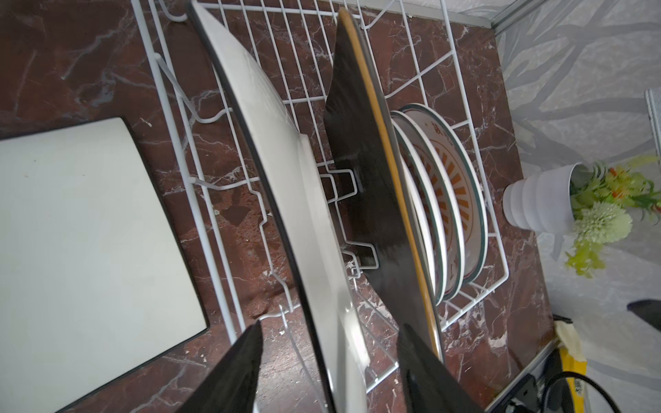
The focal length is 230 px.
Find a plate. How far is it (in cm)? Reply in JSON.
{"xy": [455, 159], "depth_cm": 19.1}
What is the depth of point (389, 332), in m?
0.359
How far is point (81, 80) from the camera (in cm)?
22.8
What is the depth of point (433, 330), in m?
0.116
